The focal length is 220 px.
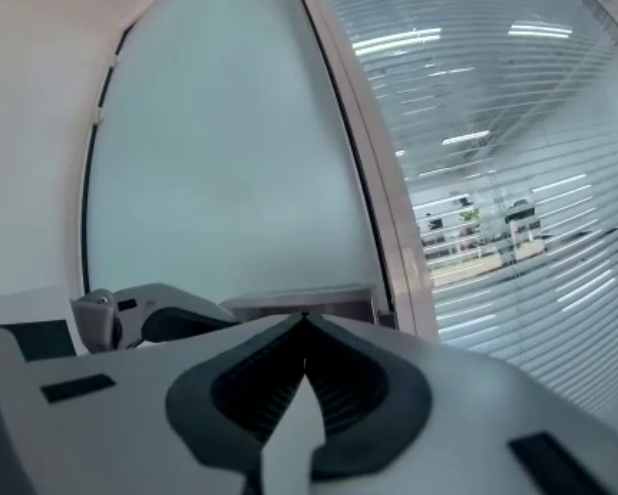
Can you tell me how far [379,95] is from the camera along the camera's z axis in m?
0.303

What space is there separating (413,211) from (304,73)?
1.127 ft

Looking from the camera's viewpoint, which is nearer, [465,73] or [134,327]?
[134,327]

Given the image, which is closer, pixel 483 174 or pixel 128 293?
pixel 128 293

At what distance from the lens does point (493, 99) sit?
9.90 inches

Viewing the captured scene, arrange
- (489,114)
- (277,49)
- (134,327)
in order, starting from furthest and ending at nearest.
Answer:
1. (277,49)
2. (489,114)
3. (134,327)

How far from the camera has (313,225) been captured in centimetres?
35.1

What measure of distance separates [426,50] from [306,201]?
1.223ft

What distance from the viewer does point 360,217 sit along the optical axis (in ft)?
1.086

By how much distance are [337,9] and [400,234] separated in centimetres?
50.5

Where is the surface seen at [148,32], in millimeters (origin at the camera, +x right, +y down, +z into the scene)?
(-744, -929, 535)

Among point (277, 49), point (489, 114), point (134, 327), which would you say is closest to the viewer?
point (134, 327)

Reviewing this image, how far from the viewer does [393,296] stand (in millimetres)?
301

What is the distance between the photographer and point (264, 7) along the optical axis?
1.191ft

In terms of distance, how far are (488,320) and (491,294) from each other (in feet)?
0.131

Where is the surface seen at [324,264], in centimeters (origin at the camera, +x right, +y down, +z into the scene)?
(2.5, 2.8, 34.7)

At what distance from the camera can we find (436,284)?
296 mm

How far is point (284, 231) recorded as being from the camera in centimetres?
36.4

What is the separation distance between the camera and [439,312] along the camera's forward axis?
0.294m

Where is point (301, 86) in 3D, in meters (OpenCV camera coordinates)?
(-0.014, -0.313, 0.351)

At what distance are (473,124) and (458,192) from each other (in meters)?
0.127

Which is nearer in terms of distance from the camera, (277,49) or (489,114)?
(489,114)

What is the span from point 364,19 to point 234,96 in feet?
1.101
